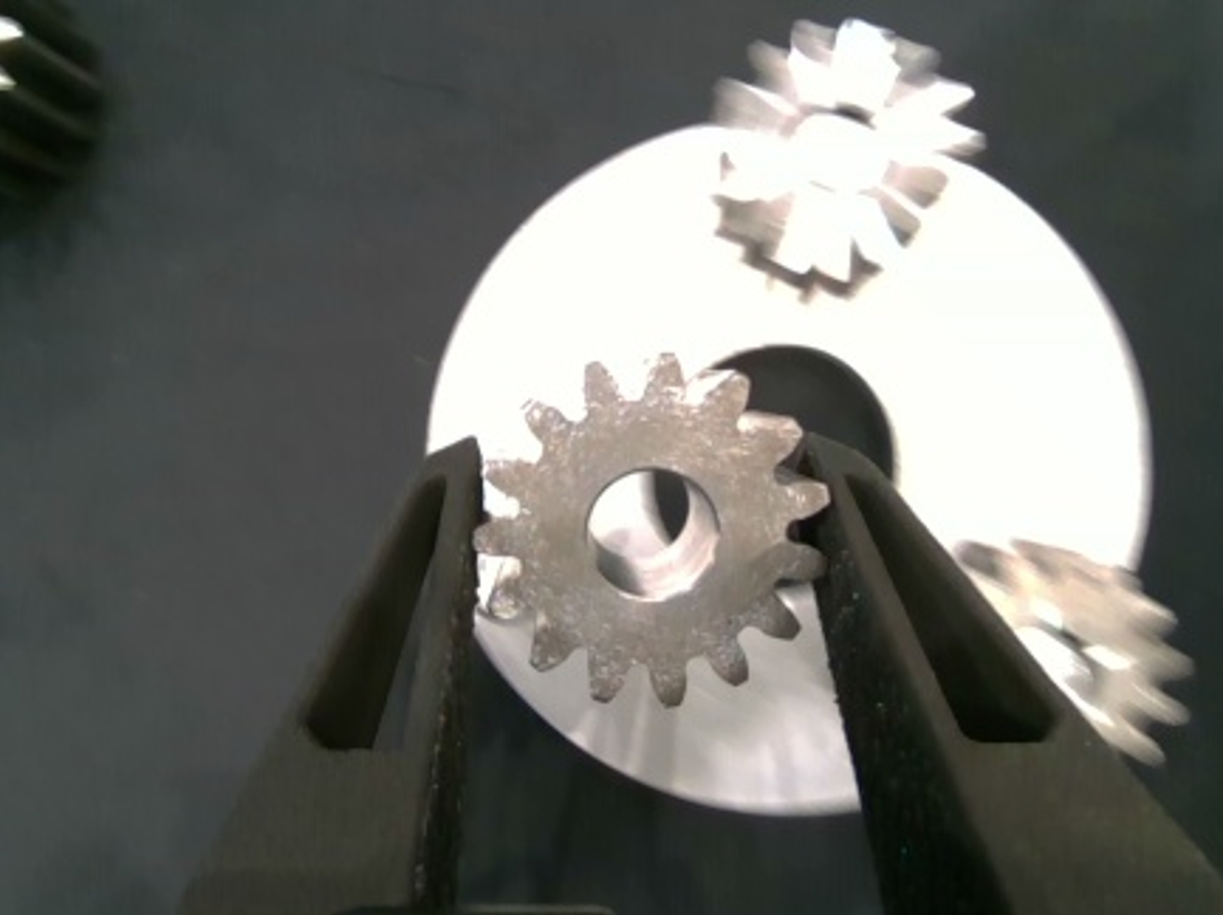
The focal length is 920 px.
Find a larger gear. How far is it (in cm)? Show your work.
Position in the image: (656, 608)
Edges: (640, 665), (665, 355)
Apparent size = sqrt((665 - 640)^2 + (665 - 355)^2) = 311 px
Physical size: about 3.6 cm
Depth = focal length * physical size / apparent size = 920 * 3.6 / 311 = 10.6 cm
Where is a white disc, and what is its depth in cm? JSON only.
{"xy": [981, 343], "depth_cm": 17.8}
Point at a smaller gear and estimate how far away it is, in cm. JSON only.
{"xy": [1088, 622], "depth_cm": 15.9}
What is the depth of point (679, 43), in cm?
19.0
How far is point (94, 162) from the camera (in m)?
0.210
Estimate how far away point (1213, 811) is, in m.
0.181
